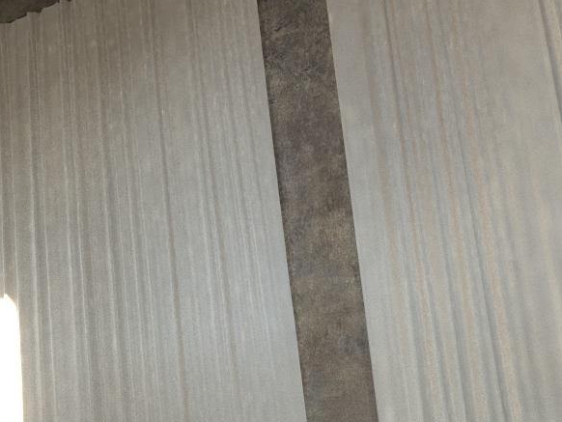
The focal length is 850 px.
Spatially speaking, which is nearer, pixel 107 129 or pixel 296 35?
pixel 296 35

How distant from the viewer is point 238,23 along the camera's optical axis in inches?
458

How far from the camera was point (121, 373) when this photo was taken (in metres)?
11.0

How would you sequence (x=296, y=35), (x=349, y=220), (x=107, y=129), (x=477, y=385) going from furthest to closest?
(x=107, y=129)
(x=296, y=35)
(x=349, y=220)
(x=477, y=385)

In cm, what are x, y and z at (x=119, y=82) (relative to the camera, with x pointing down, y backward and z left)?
(-176, -1226, 224)

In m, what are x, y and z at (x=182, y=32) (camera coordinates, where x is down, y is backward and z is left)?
(-2.40, -12.01, 1.33)

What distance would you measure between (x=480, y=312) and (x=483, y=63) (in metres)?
2.91

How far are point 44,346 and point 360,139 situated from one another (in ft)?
16.9

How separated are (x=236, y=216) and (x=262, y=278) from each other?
92 centimetres

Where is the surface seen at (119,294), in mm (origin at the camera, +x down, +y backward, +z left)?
(1110, -11347, 2147)

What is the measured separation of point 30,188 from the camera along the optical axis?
12477 mm

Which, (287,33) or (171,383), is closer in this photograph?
(171,383)

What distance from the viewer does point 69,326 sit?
11.6 meters

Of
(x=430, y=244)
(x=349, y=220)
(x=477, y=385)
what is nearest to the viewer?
(x=477, y=385)

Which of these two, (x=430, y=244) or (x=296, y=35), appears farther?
(x=296, y=35)

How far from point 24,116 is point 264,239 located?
179 inches

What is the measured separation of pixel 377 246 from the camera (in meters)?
9.92

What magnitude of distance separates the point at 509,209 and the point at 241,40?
4.35 m

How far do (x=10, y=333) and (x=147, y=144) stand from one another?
3266 millimetres

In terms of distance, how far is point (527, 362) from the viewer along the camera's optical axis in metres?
8.82

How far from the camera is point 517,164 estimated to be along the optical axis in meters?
9.46

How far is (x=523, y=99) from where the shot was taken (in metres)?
9.62

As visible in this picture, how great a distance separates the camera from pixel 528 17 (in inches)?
388
